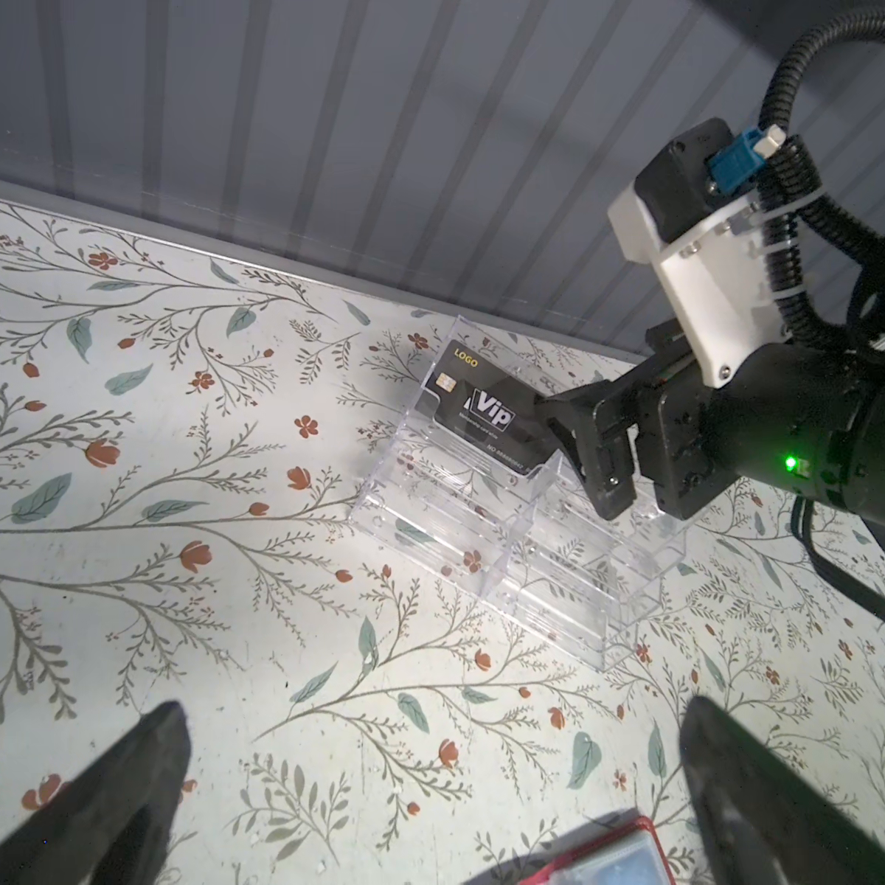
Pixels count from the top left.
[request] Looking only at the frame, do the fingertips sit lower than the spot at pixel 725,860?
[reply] No
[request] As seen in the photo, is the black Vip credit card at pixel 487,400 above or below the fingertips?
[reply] Above
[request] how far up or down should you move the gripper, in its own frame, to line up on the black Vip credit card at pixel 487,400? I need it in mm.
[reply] Down: 24 mm
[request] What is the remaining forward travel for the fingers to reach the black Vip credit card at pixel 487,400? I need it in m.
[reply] Roughly 0.210 m
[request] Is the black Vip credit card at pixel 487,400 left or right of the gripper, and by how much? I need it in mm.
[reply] Right: 33 mm
